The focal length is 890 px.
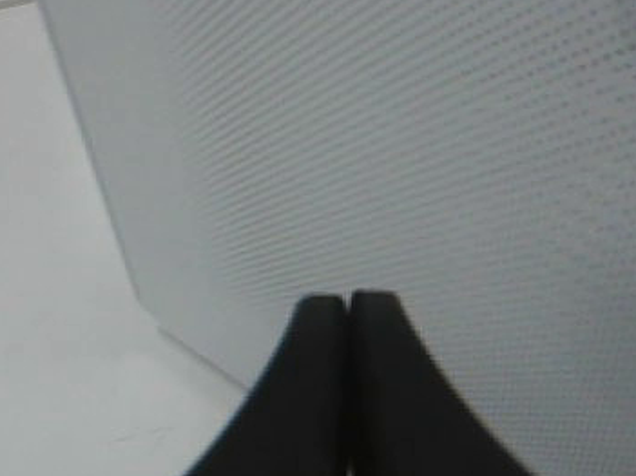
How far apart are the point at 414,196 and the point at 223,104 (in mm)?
58

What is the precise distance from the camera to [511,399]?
216mm

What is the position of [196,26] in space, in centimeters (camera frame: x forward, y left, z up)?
(21.1, 2.9, 5.1)

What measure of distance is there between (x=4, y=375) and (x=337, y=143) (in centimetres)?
20.1

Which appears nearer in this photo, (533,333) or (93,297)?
(533,333)

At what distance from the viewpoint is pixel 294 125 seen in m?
0.210

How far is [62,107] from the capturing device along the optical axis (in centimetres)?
45.5

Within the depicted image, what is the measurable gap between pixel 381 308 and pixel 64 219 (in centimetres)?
31.0

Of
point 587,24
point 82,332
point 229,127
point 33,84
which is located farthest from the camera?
point 33,84

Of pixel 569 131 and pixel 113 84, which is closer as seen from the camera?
pixel 569 131

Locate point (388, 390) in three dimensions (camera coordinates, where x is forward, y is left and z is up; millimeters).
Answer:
(93, -7, -15)

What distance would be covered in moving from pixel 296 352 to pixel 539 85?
0.258ft

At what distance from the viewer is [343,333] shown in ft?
0.351

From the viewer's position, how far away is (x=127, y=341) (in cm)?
35.2

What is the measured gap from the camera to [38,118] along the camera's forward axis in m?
0.452

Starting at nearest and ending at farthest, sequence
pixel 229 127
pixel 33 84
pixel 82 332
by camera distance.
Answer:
pixel 229 127, pixel 82 332, pixel 33 84

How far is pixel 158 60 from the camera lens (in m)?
0.231

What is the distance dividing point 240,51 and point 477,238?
0.229 ft

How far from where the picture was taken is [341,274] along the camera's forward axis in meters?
0.236

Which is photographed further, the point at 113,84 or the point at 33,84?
the point at 33,84

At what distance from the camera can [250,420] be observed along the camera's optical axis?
8.9cm

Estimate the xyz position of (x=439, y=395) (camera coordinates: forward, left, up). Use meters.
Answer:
(0.092, -0.012, -0.016)

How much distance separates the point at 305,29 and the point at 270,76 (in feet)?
0.070
